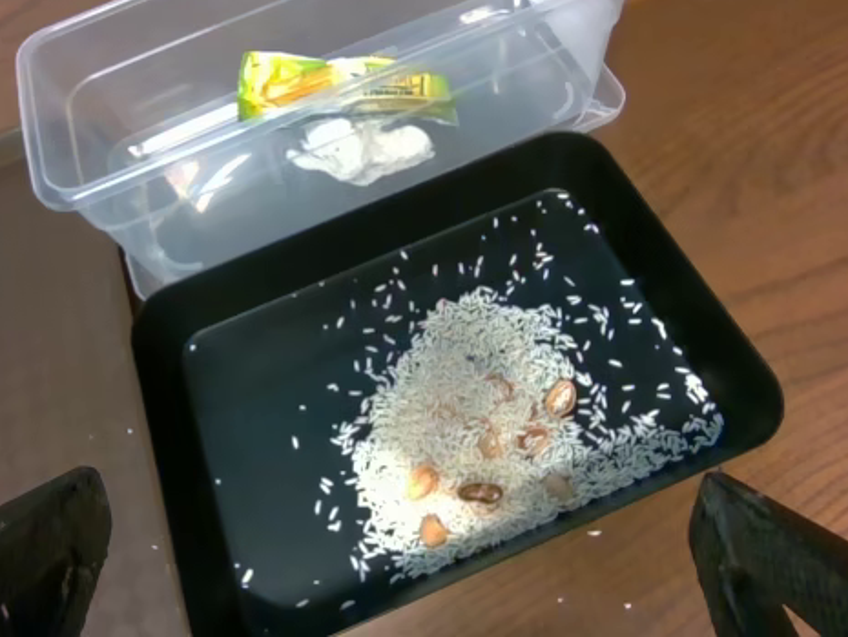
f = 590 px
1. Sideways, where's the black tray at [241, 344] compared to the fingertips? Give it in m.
Left: 0.085 m
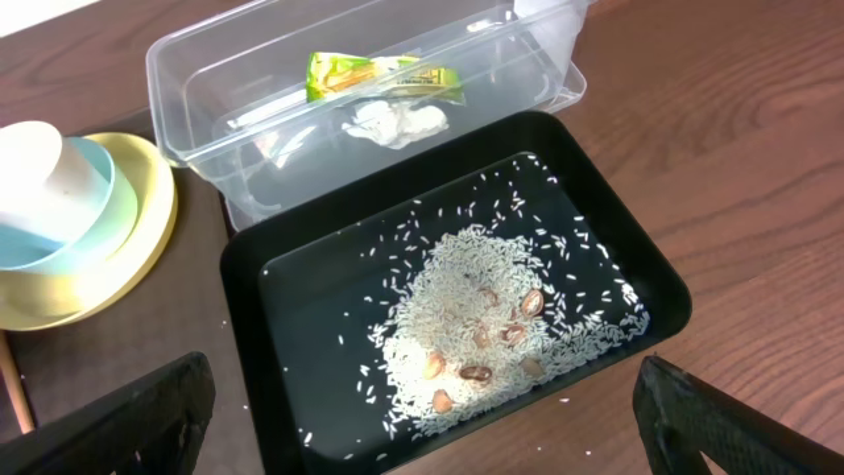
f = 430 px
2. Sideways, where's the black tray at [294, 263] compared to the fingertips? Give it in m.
Left: 0.097 m
